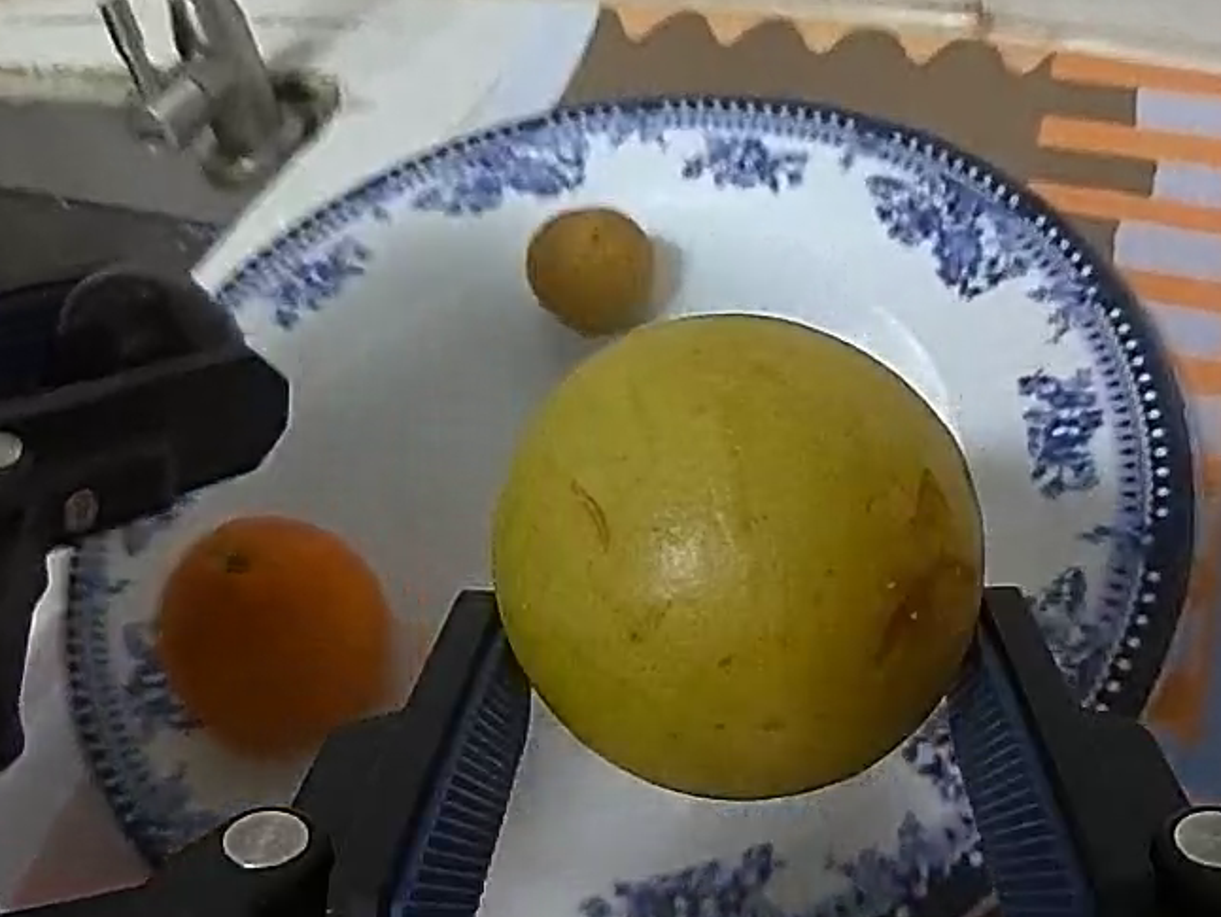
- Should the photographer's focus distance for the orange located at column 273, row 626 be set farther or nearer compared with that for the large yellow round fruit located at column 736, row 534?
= farther
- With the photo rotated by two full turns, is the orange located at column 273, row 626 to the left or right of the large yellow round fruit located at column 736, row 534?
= left
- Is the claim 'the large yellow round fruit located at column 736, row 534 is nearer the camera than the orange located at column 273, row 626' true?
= yes
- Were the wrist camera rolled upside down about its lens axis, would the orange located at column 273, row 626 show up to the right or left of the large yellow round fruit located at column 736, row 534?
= right
